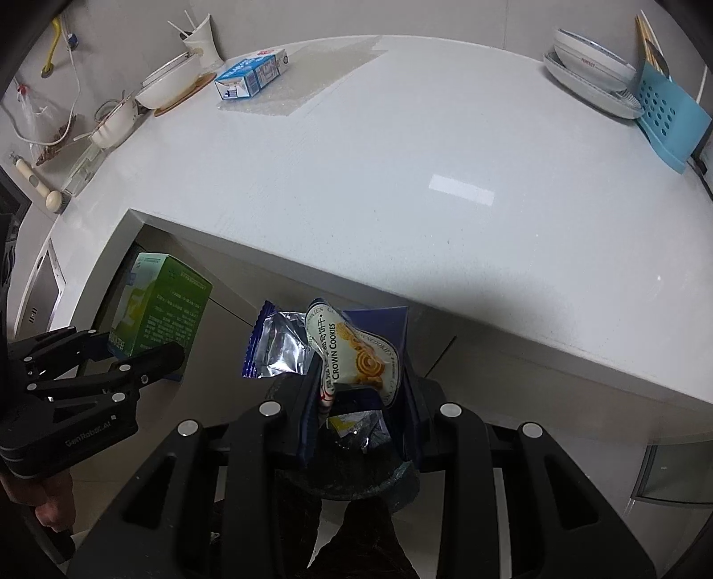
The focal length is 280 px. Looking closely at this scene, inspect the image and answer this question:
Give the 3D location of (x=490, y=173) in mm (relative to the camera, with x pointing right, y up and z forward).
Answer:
(98, 90, 182)

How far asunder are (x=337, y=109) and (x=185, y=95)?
0.488m

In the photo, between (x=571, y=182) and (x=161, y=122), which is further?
(x=161, y=122)

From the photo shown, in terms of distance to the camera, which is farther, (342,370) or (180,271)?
(180,271)

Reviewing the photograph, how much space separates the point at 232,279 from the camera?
0.446m

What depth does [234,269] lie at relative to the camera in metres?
0.357

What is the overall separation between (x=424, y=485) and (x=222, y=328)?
0.787 metres

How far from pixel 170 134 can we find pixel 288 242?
392mm

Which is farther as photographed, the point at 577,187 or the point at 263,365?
the point at 577,187

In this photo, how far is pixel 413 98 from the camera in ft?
0.793

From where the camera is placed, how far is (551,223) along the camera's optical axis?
157mm

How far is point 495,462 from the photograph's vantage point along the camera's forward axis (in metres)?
0.063

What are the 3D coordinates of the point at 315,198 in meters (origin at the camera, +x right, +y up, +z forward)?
(-0.035, 0.067, 0.192)

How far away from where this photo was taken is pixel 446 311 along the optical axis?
0.146m

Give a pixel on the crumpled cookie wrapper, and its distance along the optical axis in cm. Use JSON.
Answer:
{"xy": [351, 351], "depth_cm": 9.6}

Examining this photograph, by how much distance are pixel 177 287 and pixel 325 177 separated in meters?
0.135

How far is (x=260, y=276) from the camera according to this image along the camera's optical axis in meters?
0.335

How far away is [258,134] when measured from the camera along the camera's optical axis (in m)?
0.250
